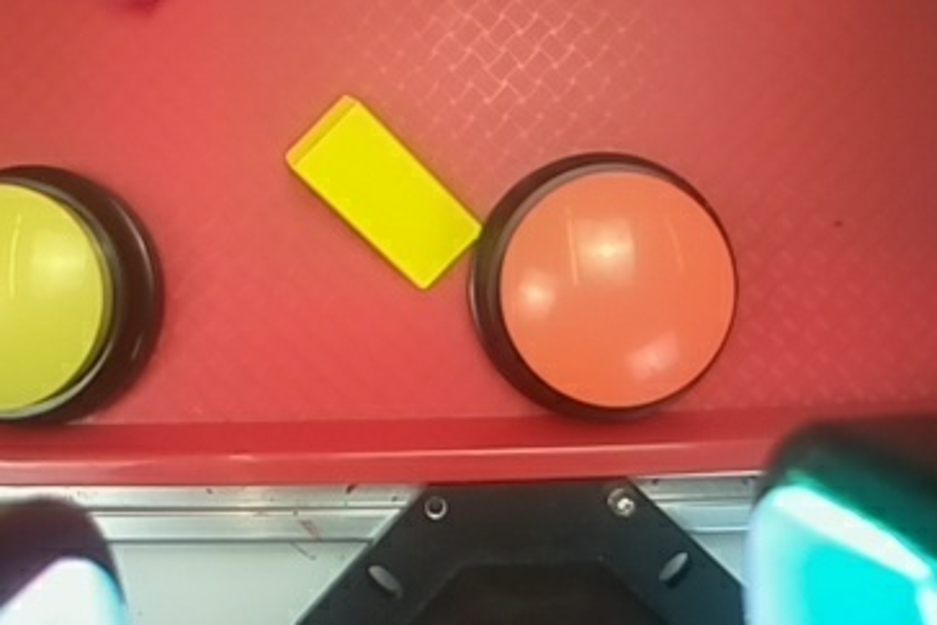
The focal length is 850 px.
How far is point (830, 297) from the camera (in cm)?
29.5
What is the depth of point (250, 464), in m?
0.275
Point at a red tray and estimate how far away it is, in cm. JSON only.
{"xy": [907, 60], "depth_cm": 30.0}
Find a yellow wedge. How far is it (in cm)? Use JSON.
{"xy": [384, 189], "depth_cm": 28.6}
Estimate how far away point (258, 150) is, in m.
0.297
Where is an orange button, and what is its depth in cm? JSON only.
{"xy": [608, 281], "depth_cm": 25.2}
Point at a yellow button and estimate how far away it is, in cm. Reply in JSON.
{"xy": [3, 299], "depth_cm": 25.2}
